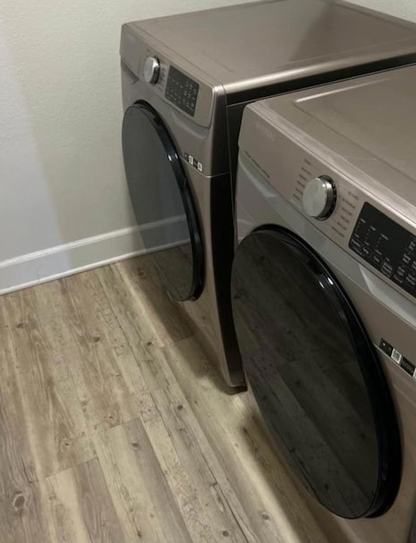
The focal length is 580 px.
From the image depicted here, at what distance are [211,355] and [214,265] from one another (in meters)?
0.42

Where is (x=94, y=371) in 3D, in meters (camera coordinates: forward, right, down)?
(1.64, -0.32, 0.28)

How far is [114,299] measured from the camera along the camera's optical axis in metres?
1.88

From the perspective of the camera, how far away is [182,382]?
158 centimetres

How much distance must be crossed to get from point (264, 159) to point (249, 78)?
0.81ft

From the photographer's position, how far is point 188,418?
148 cm

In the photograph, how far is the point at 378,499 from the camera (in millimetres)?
837

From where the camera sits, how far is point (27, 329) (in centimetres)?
180

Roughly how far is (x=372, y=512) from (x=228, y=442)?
1.87 feet

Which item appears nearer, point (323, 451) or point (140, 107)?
point (323, 451)

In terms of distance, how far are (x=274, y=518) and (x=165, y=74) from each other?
99cm

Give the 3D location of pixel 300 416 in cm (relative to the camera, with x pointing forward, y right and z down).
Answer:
(104, 17, 26)

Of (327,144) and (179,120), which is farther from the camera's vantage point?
(179,120)

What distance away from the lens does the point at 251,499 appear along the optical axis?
1297 mm

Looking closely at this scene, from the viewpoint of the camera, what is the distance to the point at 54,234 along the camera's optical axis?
191 cm

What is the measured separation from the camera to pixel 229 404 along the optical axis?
1.51 metres

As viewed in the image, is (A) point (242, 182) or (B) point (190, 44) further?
(B) point (190, 44)

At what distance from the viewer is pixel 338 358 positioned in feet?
2.72

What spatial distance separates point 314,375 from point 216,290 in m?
0.42

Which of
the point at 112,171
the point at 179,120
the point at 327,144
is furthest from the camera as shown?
the point at 112,171

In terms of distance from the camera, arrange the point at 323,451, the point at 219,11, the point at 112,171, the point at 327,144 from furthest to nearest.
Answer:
the point at 112,171 → the point at 219,11 → the point at 323,451 → the point at 327,144

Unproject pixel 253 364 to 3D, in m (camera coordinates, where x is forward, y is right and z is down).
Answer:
(1.18, 0.09, 0.19)

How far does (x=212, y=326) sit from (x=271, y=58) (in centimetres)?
64
